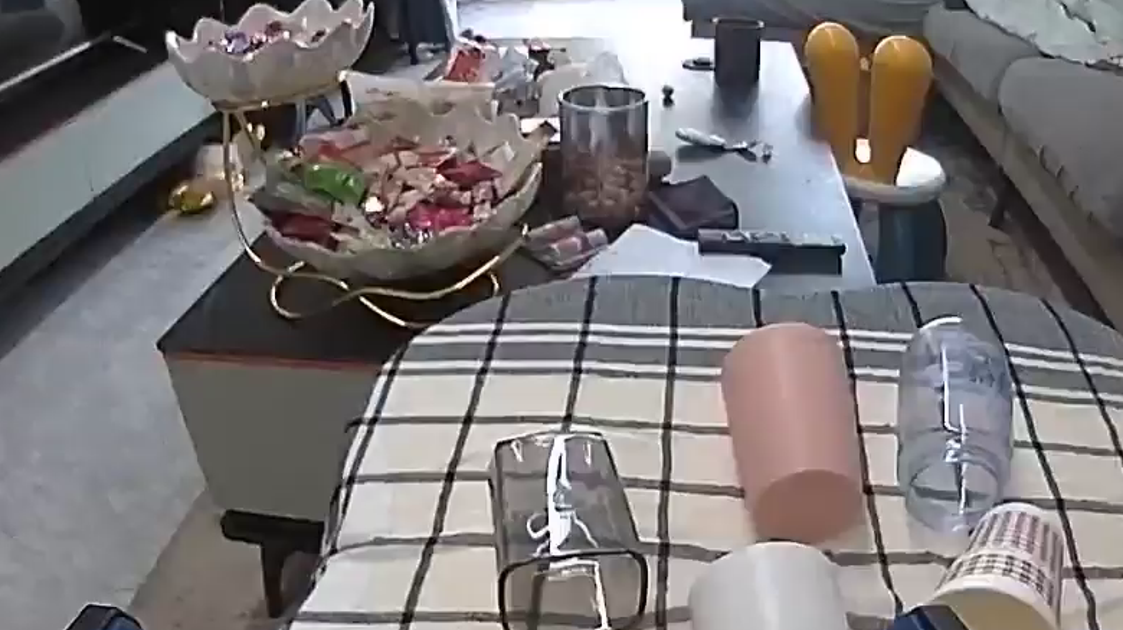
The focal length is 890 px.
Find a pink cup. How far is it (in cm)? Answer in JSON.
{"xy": [791, 432], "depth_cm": 43.4}
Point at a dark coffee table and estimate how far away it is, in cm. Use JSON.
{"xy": [798, 190], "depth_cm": 105.4}
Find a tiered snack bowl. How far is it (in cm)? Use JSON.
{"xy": [380, 190], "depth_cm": 84.5}
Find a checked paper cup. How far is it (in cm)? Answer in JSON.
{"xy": [1001, 587], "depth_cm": 31.7}
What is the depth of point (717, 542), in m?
0.448
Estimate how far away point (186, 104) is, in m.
2.228
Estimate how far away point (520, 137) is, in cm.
88.6
